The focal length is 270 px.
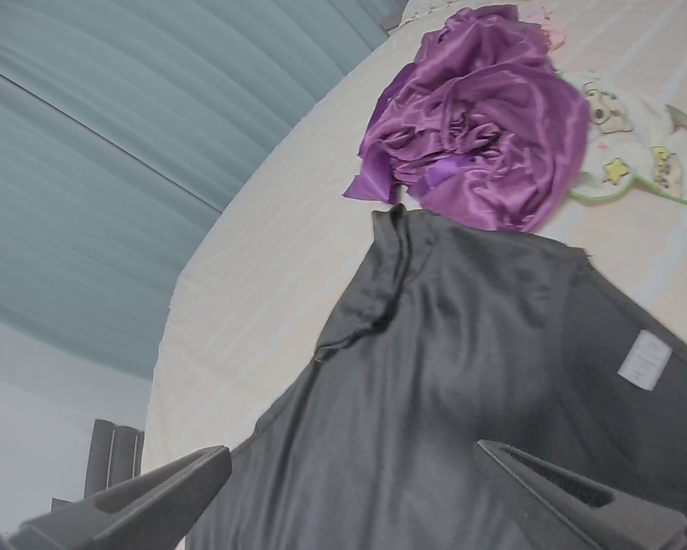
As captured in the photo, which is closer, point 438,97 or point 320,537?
point 320,537

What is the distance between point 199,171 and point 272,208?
949 mm

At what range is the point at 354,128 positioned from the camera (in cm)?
54.8

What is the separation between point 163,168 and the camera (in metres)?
1.19

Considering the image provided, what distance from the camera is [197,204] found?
1357 mm

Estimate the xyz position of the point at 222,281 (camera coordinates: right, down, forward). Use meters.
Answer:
(-0.300, 0.010, 0.629)

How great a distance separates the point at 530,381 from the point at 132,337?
89.76 inches

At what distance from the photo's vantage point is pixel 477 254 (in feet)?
0.59

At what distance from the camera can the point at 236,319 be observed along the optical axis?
46.0 centimetres

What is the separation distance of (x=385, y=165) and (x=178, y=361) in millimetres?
669

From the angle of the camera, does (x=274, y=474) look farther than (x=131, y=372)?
No

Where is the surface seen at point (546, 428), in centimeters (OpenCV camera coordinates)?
(11.8, 8.4, 11.3)

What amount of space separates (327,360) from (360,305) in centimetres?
6.3

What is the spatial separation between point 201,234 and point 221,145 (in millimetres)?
511

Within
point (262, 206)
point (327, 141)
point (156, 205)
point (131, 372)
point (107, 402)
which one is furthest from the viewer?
point (131, 372)

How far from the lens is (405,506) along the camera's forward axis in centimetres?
13.6

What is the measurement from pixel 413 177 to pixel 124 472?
7.613ft

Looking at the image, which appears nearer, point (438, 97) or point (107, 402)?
point (438, 97)

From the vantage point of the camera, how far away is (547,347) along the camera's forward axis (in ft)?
0.45

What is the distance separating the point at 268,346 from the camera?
34.5 centimetres

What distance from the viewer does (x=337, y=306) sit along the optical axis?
0.26 metres

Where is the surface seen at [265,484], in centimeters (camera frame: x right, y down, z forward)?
(-8.3, 21.3, 21.6)

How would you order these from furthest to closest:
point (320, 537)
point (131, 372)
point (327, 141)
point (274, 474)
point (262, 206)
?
1. point (131, 372)
2. point (262, 206)
3. point (327, 141)
4. point (274, 474)
5. point (320, 537)
